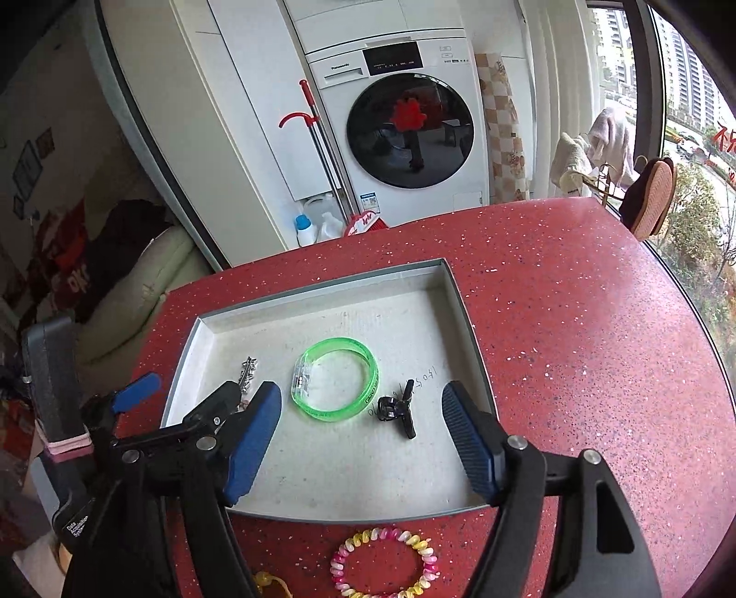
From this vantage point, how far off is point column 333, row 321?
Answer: Roughly 28.6 centimetres.
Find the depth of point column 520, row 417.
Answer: It's roughly 17.7 centimetres from the lens.
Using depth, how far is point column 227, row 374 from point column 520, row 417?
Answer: It comes to 28.3 centimetres.
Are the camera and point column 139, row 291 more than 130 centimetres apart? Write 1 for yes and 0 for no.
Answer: 0
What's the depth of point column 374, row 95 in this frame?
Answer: 79.7 centimetres from the camera.
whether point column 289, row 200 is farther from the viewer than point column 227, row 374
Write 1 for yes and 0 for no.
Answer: 1
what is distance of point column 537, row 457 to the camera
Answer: Estimated at 6.4 centimetres.
